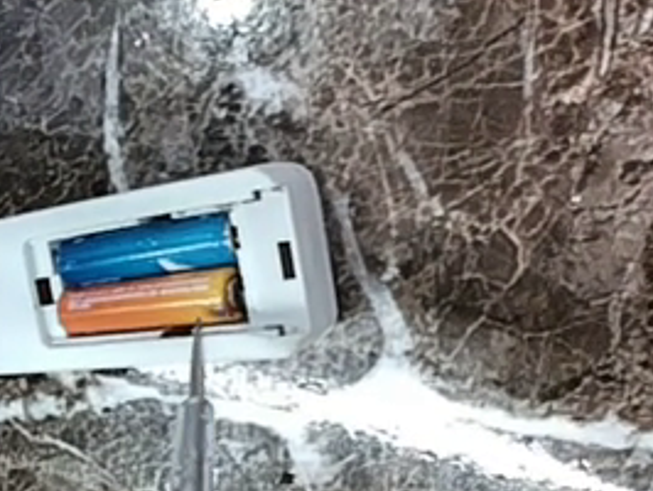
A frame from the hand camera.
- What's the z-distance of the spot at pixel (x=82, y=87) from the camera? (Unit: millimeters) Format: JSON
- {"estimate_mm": 185}
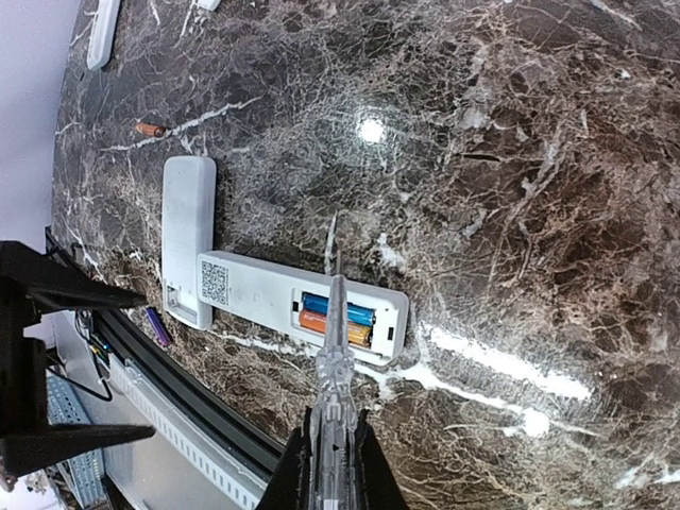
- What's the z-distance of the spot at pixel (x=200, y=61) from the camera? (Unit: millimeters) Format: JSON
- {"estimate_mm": 252}
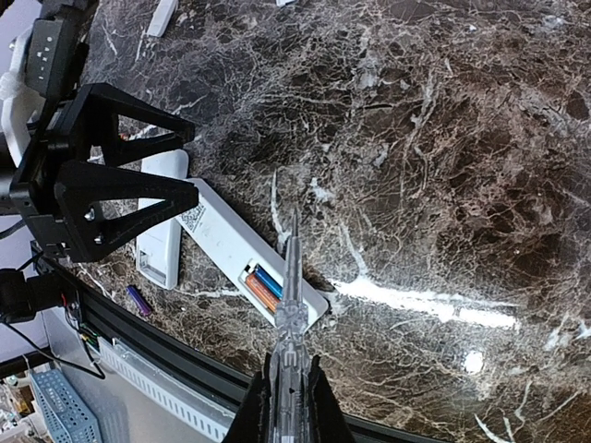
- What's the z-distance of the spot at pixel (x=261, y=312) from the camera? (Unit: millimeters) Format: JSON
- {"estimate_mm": 245}
